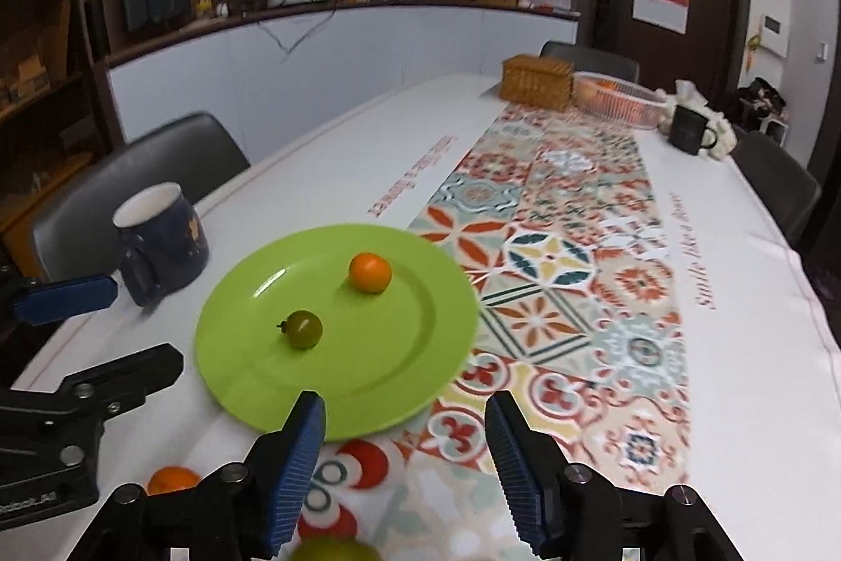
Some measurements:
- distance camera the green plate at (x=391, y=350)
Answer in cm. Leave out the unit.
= 27.4
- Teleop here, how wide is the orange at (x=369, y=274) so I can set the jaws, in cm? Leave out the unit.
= 3.4
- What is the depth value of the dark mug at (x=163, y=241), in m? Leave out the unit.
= 0.297
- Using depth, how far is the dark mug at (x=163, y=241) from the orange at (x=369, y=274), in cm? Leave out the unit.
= 19.6
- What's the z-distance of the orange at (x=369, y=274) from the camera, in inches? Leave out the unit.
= 11.9
